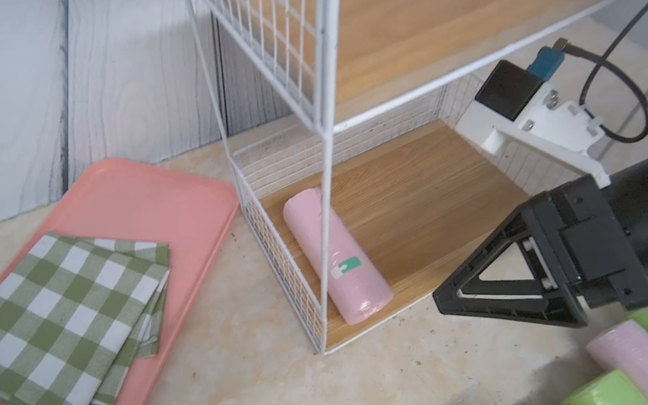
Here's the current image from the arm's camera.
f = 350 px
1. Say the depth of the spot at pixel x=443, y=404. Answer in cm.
29.5 centimetres
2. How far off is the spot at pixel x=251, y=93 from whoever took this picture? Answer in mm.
503 millimetres
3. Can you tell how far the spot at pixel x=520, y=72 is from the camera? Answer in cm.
21.7 centimetres
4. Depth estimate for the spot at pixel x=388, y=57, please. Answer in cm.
15.7 centimetres
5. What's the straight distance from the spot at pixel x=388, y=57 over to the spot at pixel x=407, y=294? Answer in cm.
24.1 centimetres
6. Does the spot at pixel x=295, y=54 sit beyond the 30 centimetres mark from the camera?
no
